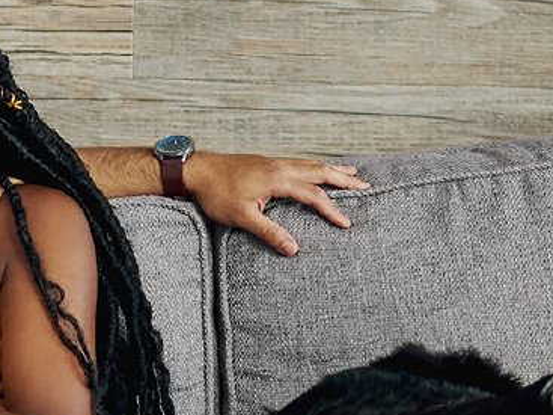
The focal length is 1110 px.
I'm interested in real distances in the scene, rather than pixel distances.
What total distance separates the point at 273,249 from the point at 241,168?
0.40 feet

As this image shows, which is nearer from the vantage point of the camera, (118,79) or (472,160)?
(472,160)

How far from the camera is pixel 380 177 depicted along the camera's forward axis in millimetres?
1468

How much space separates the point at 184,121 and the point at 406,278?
0.65 meters

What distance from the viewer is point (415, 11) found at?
191 centimetres

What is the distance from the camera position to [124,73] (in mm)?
1838

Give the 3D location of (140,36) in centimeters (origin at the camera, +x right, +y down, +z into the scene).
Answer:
(-23, -28, 183)

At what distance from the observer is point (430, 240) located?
1383 millimetres

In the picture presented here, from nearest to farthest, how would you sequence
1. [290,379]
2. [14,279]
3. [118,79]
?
[14,279]
[290,379]
[118,79]

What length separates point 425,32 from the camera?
192cm

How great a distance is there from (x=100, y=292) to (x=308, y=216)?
12.3 inches

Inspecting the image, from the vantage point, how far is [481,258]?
1.36 meters

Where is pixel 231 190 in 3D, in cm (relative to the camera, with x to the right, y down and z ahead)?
(-6, -2, 142)

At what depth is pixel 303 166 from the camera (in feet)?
4.73

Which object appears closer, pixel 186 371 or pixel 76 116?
pixel 186 371

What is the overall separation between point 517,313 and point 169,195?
0.46 m

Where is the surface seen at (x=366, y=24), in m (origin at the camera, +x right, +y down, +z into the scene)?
(0.15, -0.31, 1.90)

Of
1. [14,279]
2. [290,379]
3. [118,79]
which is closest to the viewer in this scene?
[14,279]

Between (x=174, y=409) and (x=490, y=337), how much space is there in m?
0.37

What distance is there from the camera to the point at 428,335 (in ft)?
4.31

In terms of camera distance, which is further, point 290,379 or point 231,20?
point 231,20

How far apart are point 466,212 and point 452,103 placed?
0.57m

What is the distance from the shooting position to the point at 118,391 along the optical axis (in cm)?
121
